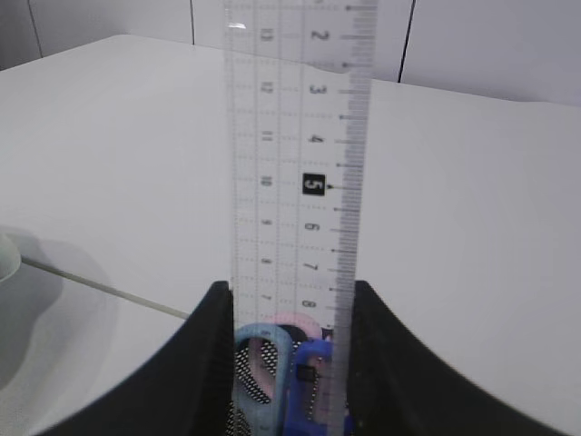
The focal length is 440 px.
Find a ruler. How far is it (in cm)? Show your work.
Pixel: (300, 64)
Edges: (233, 217), (359, 217)
Apparent size = 359 - 233 = 126 px
True size ≈ 3.0 cm
Depth = focal length * true size / apparent size = 440 * 3.0 / 126 = 10.5 cm
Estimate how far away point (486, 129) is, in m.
0.575
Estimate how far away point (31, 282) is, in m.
0.323
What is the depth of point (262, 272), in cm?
11.1
